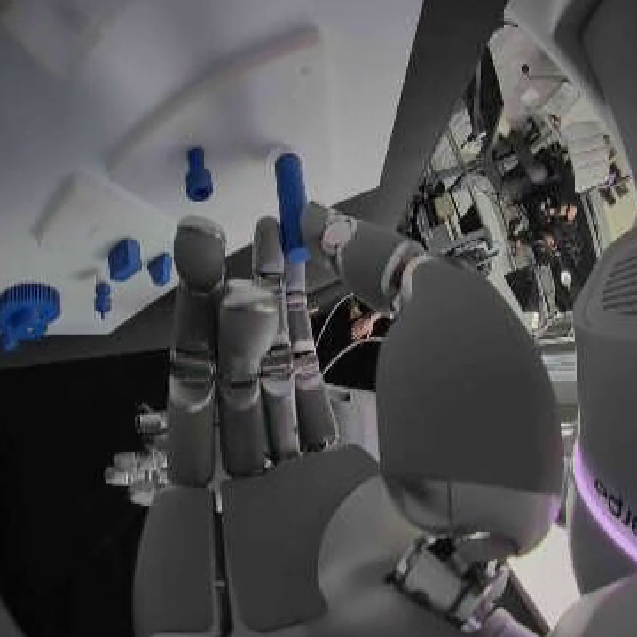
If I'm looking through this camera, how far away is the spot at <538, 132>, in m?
1.364 metres.
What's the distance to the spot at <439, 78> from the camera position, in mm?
113 millimetres.
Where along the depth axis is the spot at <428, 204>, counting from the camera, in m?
1.216 metres.
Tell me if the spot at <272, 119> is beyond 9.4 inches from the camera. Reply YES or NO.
NO.
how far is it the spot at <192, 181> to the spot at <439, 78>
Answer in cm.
15.8 centimetres.
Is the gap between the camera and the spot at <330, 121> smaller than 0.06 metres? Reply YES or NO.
NO.
